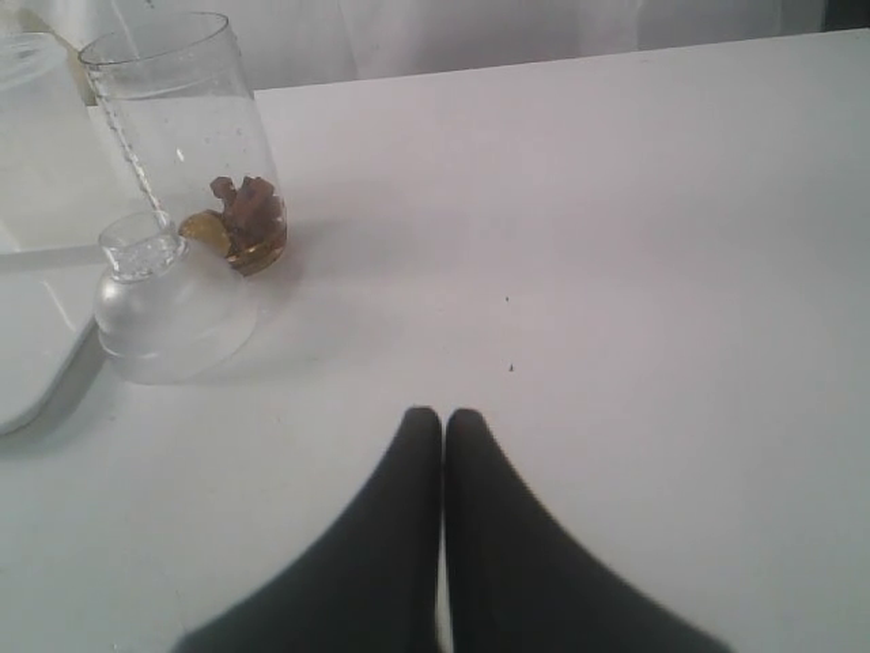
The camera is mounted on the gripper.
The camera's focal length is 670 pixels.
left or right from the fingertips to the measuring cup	left
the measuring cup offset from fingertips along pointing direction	29.9 cm
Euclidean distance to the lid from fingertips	29.6 cm
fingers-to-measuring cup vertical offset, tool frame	3.2 cm up
